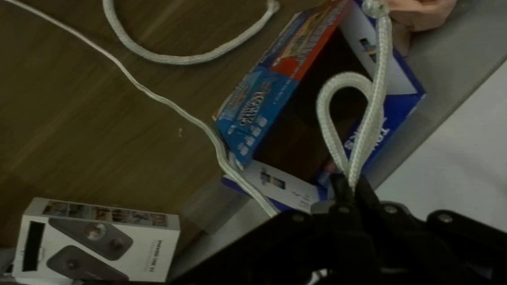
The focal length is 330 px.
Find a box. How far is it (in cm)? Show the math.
Location: (84, 241)
Edge pixels: (92, 279), (101, 206)
Apparent span = sqrt((101 - 92)^2 + (279 - 206)^2) = 74 px
Real span ≈ 12.2 cm
Depth = focal length * real span / apparent span = 330 * 12.2 / 74 = 54.4 cm
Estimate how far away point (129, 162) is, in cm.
57.4
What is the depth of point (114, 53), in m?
0.508
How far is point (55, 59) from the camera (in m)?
0.484
